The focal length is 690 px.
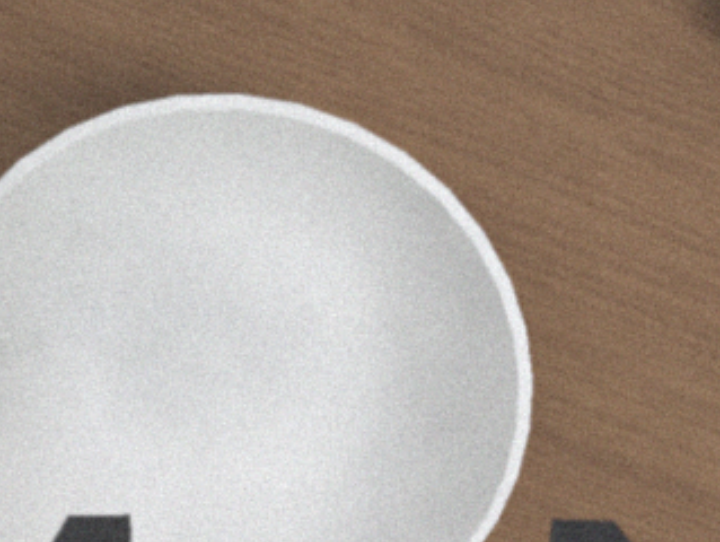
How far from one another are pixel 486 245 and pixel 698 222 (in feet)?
0.28

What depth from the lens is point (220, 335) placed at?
0.20m

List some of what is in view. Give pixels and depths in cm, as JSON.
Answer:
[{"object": "bowl", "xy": [229, 373], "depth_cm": 20.5}]

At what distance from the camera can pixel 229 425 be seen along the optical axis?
209 millimetres

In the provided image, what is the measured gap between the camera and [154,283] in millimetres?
197

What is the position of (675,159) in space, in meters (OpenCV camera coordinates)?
(0.090, -0.032, 0.206)

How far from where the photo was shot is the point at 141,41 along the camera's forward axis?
0.610 ft

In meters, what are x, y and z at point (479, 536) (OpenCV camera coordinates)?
(0.031, 0.069, 0.181)

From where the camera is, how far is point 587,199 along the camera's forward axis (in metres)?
0.21

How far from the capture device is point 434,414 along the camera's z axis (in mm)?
197

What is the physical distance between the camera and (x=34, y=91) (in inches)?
7.33

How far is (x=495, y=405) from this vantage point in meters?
0.18
